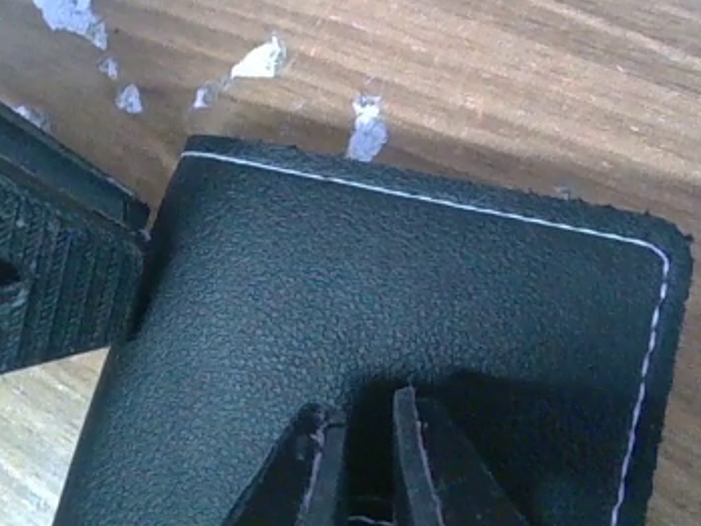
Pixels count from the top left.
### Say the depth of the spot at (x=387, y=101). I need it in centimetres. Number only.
12.5

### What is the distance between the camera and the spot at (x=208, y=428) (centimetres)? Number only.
10.5

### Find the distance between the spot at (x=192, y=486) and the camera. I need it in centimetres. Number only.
10.5

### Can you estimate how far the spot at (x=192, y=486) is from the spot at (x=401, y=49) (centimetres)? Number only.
7.2

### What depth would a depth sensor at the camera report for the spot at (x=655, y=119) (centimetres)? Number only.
11.3

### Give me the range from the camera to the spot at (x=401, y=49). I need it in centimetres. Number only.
12.5

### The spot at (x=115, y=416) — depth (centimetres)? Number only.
10.9

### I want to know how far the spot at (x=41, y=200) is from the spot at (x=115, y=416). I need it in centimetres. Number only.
3.1

